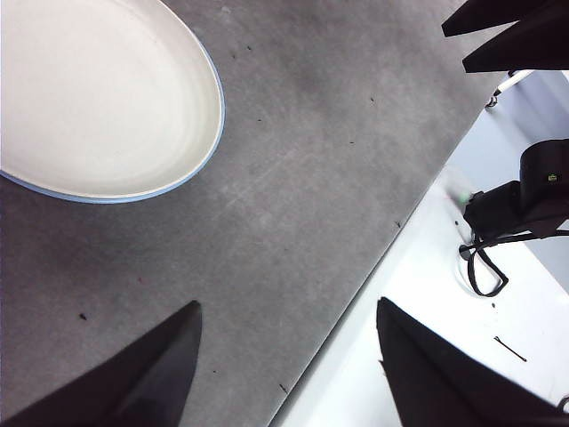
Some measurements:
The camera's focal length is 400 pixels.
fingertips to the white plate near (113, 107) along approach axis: 0.219 meters
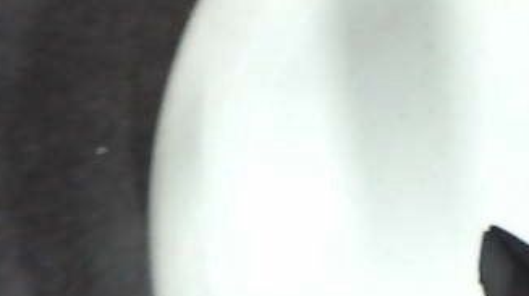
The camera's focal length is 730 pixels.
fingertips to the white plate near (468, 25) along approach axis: 0.067 meters
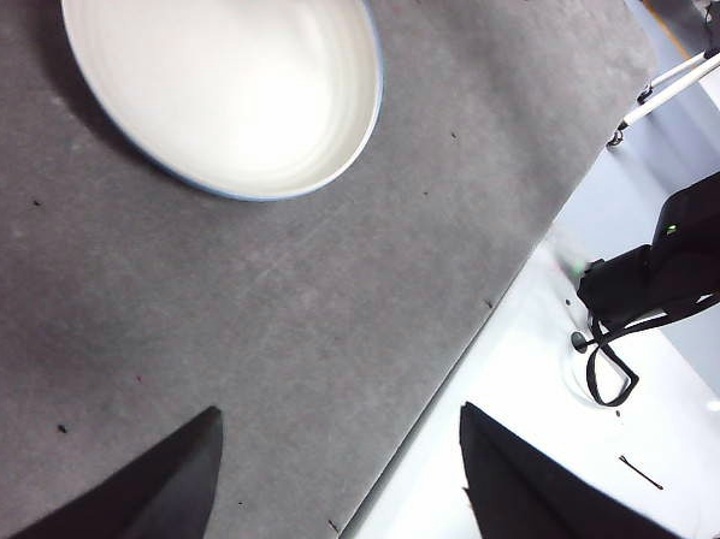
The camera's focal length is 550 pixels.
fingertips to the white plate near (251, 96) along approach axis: 0.305 meters
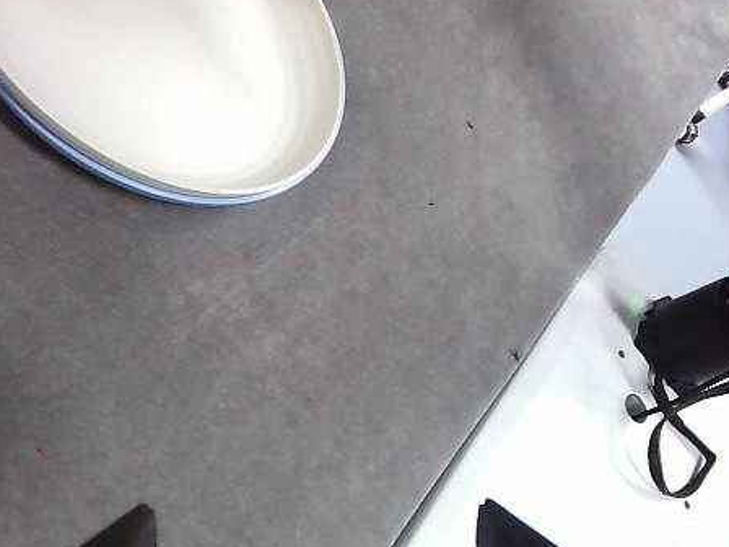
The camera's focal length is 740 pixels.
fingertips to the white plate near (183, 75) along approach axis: 0.299 meters
